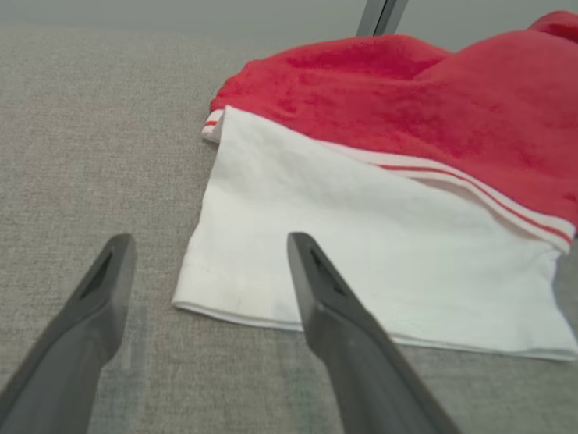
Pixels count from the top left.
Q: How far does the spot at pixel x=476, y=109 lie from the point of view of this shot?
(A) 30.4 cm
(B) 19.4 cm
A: (B) 19.4 cm
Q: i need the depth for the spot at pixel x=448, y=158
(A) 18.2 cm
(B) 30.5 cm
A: (A) 18.2 cm
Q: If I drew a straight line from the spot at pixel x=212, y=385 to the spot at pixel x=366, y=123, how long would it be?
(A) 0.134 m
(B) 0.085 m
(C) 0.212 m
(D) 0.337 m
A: (A) 0.134 m
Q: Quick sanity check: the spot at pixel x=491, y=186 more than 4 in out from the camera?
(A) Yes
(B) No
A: (A) Yes
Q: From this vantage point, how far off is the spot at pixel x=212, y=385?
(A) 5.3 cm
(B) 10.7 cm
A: (B) 10.7 cm
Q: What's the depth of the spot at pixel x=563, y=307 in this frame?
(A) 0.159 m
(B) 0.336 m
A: (A) 0.159 m
